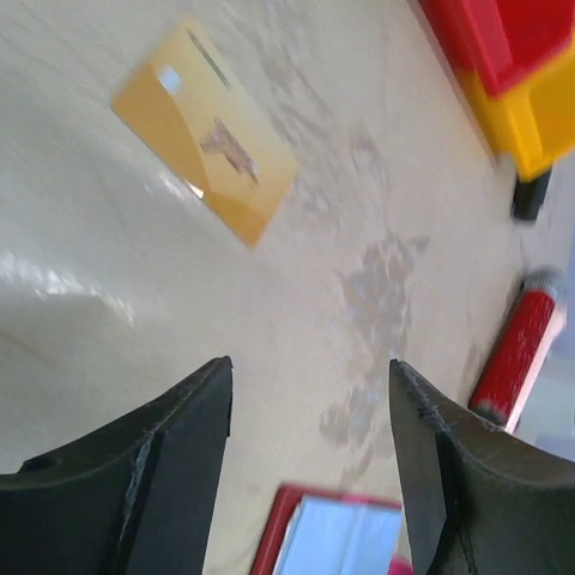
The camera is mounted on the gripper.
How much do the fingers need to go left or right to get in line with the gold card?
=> 0.050 m to the left
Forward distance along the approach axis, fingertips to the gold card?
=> About 0.096 m
